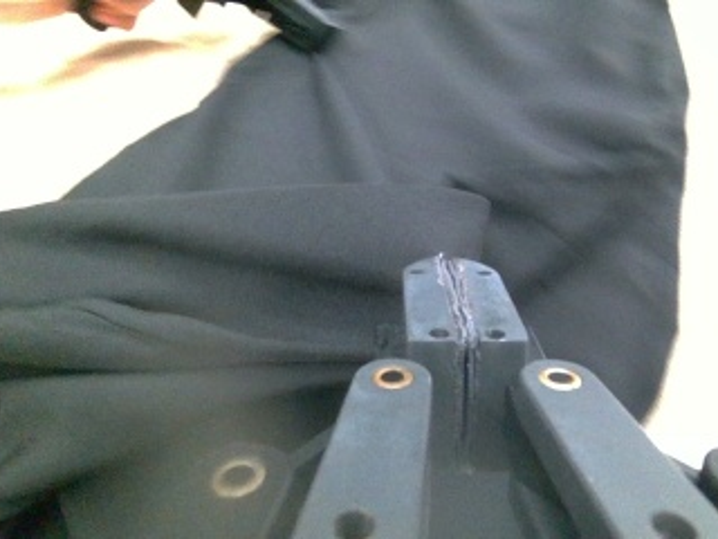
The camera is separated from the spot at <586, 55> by 0.274 metres.
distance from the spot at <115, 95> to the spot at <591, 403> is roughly 0.324 metres
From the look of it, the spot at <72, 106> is 0.302 metres from the camera.
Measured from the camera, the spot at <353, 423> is 0.061 metres away.
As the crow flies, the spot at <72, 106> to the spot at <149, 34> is 0.082 metres.
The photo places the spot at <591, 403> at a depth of 0.062 metres.
